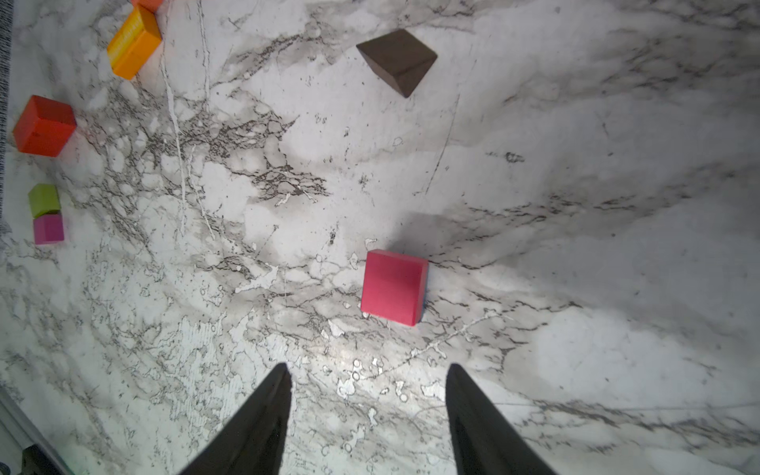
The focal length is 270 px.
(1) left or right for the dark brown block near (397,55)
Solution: The dark brown block near (397,55)? right.
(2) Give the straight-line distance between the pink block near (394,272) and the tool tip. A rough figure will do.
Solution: About 5 centimetres straight-line.
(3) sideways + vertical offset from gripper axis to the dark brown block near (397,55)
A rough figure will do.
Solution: Move the gripper 2 centimetres to the right and 10 centimetres up.
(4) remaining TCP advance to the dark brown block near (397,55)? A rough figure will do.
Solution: Something like 11 centimetres.
